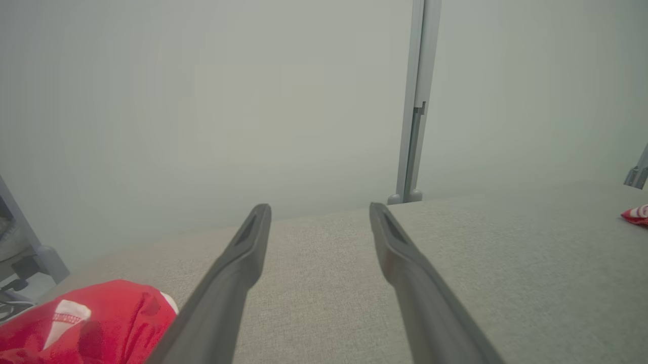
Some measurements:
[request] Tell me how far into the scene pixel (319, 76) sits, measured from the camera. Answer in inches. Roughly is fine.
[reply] 23 inches
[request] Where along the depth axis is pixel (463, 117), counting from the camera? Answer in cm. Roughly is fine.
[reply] 70 centimeters
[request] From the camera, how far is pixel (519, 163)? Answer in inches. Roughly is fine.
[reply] 32 inches
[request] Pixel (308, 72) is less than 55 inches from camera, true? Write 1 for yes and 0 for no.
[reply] 1
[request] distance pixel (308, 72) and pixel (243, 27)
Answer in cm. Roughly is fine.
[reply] 16 centimeters
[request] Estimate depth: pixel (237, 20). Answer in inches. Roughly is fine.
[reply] 19 inches
